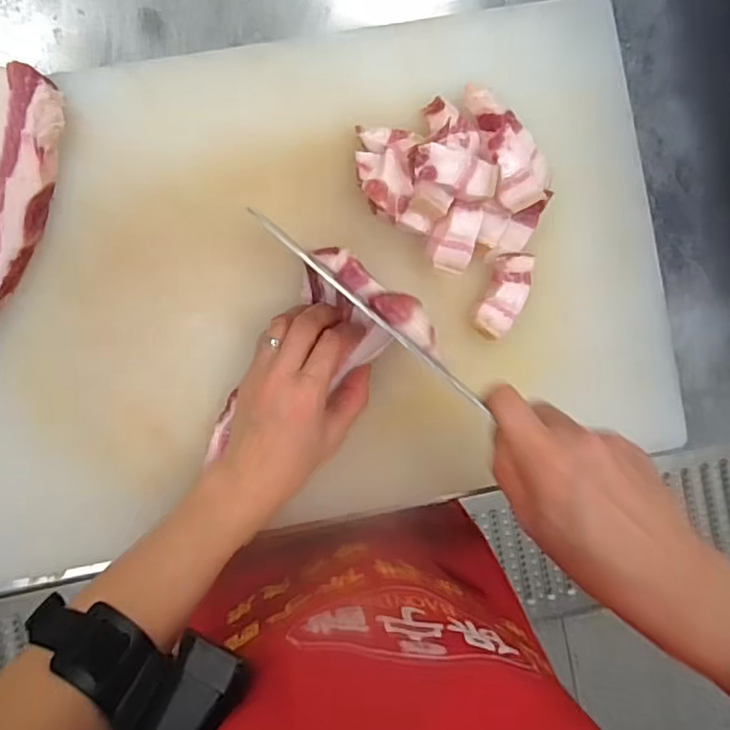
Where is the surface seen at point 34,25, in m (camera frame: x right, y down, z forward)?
(-0.249, -0.255, 0.381)

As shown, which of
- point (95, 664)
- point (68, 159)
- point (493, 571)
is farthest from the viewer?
point (493, 571)

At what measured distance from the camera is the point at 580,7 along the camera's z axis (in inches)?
16.95

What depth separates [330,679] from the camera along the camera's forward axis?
0.293 m

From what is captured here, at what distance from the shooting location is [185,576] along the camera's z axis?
1.092 ft

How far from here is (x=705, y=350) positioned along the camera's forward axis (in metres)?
0.492

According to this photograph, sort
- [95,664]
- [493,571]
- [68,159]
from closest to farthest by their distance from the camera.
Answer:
1. [95,664]
2. [68,159]
3. [493,571]

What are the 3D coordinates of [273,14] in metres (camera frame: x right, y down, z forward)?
(-0.071, -0.270, 0.407)

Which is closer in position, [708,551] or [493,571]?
[708,551]

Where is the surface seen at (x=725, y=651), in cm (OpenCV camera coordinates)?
(14.8, 11.6, 27.9)

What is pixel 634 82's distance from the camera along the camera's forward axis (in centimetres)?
45.4

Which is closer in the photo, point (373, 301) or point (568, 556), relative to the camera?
point (568, 556)

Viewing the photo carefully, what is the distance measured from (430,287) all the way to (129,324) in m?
0.223

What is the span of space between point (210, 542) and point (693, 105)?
19.25 inches

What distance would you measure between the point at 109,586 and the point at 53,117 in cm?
29.9

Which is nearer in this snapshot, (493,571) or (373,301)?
(373,301)

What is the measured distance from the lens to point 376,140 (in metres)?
0.393

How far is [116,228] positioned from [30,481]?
19.6cm

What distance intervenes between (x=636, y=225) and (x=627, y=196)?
0.90 inches

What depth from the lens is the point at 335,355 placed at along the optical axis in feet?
1.188

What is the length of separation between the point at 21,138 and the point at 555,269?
395mm

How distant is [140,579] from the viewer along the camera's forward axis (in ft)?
1.069

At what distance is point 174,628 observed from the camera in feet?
1.068
